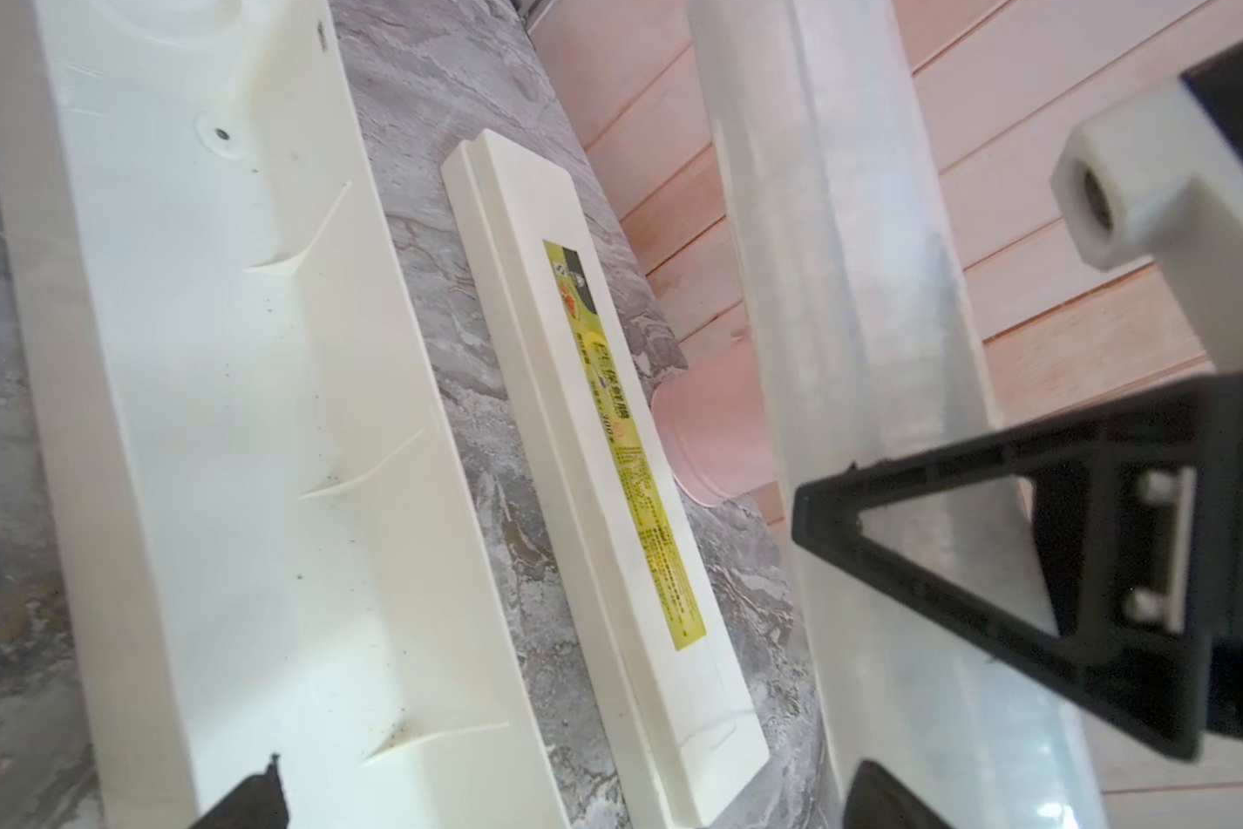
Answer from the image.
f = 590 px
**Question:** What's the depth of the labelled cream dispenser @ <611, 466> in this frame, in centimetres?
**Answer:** Its depth is about 28.5 cm.

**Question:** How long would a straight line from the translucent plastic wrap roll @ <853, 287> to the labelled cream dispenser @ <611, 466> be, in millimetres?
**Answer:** 141 mm or so.

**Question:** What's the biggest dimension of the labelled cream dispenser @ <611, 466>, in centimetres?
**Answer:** 32.9 cm end to end.

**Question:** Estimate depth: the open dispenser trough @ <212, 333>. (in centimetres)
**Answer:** Maybe 19.9 cm.

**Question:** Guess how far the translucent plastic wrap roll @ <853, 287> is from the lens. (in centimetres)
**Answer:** 16.6 cm or so.

